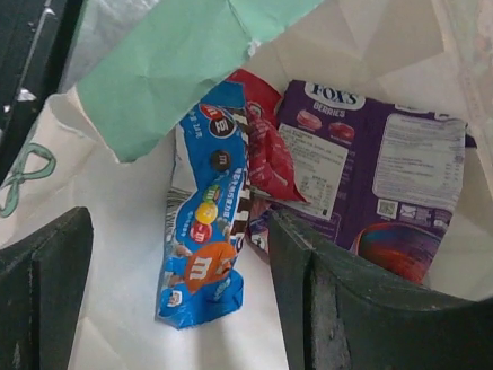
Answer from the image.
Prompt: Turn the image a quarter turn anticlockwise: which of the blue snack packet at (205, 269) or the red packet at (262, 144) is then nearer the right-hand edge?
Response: the blue snack packet

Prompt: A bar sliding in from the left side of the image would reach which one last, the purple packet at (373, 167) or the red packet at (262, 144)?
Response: the purple packet

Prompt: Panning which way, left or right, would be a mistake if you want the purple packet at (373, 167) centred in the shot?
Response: left

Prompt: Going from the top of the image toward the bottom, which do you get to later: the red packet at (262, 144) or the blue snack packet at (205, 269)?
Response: the blue snack packet

